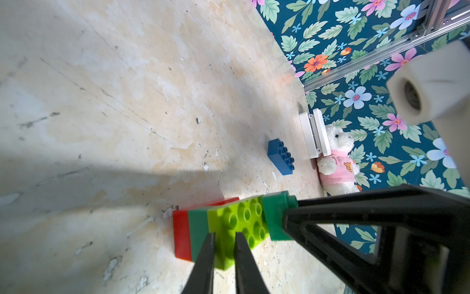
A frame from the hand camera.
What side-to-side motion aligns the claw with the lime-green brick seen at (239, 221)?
right by 0.7 centimetres
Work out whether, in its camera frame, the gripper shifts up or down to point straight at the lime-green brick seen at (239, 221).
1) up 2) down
1
